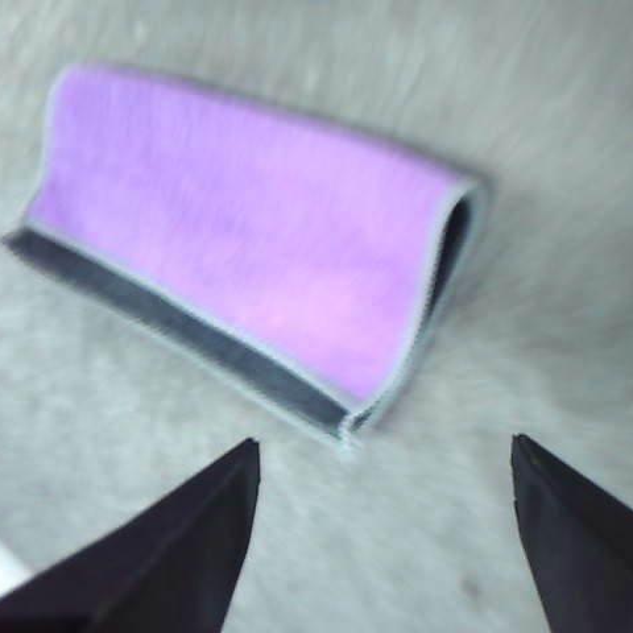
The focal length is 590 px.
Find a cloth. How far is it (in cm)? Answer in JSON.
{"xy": [247, 244], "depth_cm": 27.0}
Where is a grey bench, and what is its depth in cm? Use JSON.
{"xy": [623, 199], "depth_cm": 20.5}
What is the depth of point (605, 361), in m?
0.202
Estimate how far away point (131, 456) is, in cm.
29.8
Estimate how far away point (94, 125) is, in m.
0.309
